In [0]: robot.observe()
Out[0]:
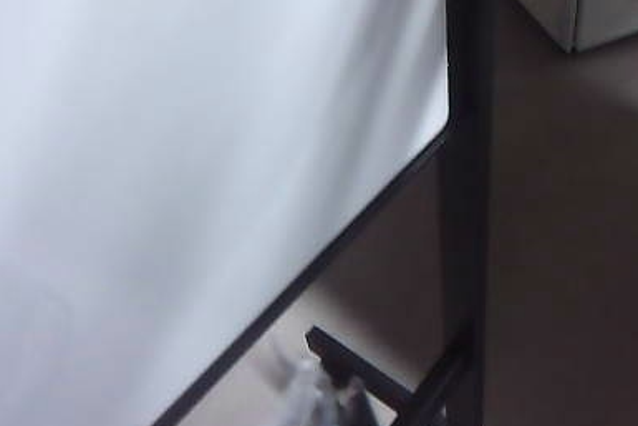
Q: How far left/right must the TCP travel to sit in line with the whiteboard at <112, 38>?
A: 10.3 cm left
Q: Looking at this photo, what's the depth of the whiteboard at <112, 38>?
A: approximately 28.2 cm
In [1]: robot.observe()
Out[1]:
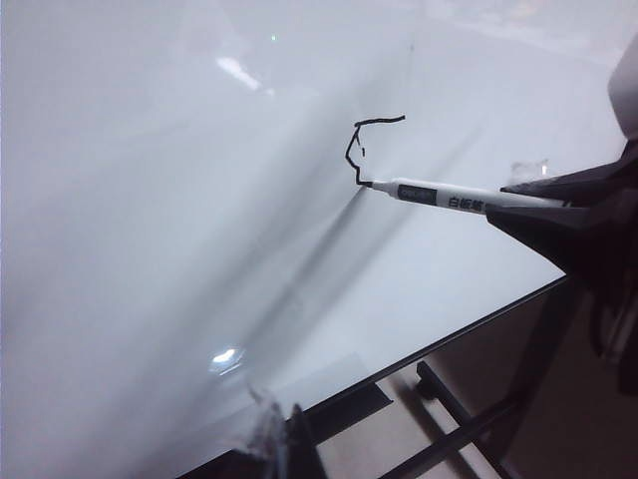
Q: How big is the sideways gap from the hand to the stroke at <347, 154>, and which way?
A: 2.0 cm right
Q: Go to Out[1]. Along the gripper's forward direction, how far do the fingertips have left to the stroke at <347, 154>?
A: approximately 22.9 cm
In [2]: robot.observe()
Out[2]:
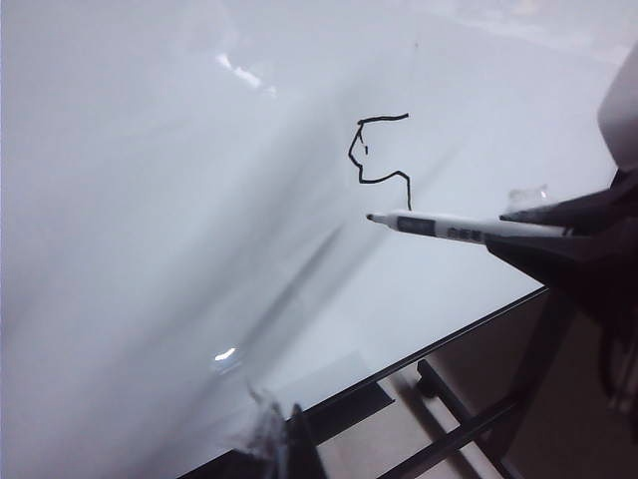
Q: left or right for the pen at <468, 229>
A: right
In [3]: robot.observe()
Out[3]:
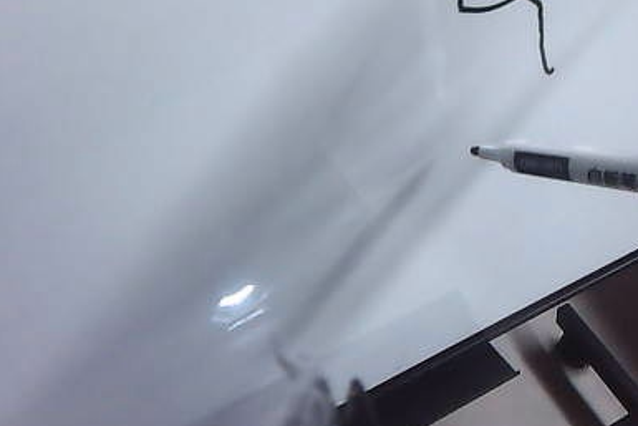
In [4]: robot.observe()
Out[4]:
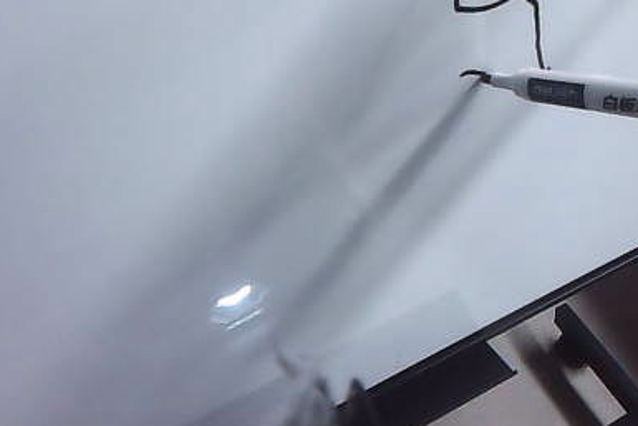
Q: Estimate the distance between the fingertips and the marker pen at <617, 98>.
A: approximately 22.7 cm
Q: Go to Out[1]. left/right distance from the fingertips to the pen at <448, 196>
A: 8.2 cm right
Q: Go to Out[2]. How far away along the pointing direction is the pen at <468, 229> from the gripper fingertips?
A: approximately 17.0 cm
